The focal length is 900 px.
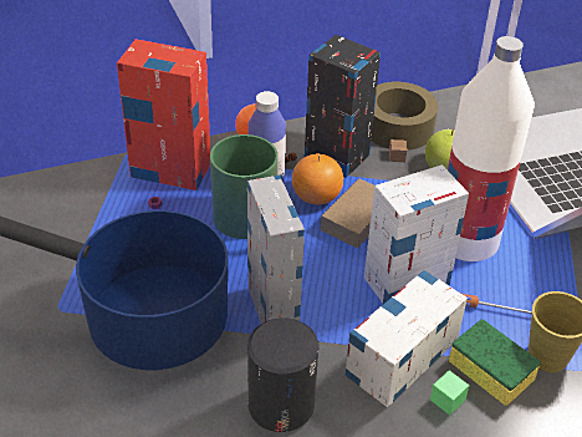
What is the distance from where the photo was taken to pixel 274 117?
1205mm

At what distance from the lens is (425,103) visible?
136.4 cm

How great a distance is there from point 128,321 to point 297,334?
0.612ft

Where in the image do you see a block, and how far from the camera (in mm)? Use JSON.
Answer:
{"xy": [397, 151], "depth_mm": 1319}

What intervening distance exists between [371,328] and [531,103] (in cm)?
32.6

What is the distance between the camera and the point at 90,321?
1042 mm

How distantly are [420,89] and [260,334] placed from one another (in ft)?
1.96

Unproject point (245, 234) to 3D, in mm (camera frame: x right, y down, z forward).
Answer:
(-60, 21, 1201)

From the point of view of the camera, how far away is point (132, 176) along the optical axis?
128.9 cm

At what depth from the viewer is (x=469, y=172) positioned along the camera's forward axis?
1090 millimetres

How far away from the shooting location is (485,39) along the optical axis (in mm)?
2767

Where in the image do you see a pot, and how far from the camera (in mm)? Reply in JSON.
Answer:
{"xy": [137, 281], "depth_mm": 1140}

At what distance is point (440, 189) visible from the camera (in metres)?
1.05

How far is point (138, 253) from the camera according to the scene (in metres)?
1.14

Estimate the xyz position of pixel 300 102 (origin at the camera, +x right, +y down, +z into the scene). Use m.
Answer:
(0.030, -0.366, 2.835)

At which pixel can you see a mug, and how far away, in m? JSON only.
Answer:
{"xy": [233, 187], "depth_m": 1.146}

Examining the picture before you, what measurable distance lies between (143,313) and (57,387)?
134 mm
